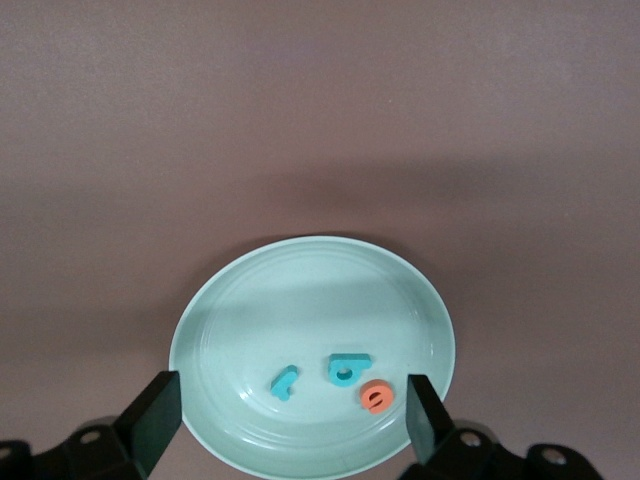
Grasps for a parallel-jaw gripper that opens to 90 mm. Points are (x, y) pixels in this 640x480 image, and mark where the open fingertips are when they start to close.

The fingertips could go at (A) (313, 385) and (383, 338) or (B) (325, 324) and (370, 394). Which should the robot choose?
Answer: A

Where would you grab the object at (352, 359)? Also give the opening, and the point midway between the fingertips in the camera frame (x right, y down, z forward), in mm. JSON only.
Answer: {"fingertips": [[336, 400], [352, 328]], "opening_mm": 65, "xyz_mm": [17, 95, 296]}

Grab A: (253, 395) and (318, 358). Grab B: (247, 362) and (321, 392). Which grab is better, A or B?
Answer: B

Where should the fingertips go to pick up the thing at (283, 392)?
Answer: [[261, 371], [306, 386]]

